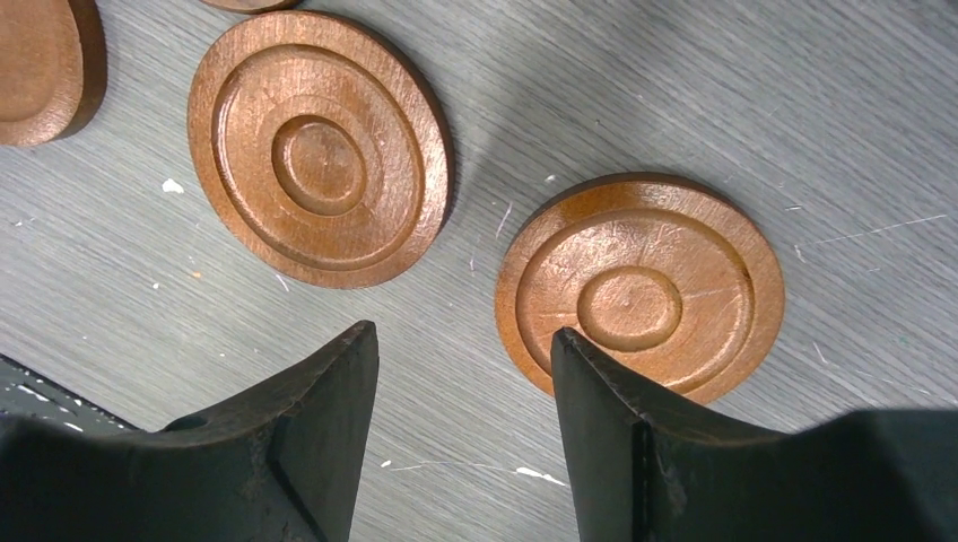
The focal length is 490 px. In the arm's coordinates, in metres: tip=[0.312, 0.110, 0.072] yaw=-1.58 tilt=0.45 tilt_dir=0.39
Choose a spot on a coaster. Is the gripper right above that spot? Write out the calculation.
Coaster: at (639, 265)
Where the gripper would land: (493, 254)
Gap right in the image ~ 0.058 m
Gap up in the image ~ 0.005 m (as if seen from straight overhead; perspective puts the point's pixel below the landing spot)
Image right, in the arm's axes = (cos(yaw), sin(yaw)) = (cos(-1.58), sin(-1.58)) = (-0.009, -1.000)
Image up, in the arm's axes = (-sin(yaw), cos(yaw)) = (1.000, -0.009)
Move = gap right * image right + gap up * image up = 0.058 * (-0.009, -1.000) + 0.005 * (1.000, -0.009) = (0.004, -0.058) m
New position = tip + move = (0.312, 0.110) + (0.004, -0.058) = (0.316, 0.052) m
Length of the move = sqrt(0.004**2 + (-0.058)**2) = 0.058 m
Lined up (within 0.02 m)? 0.058 >= 0.02, so no
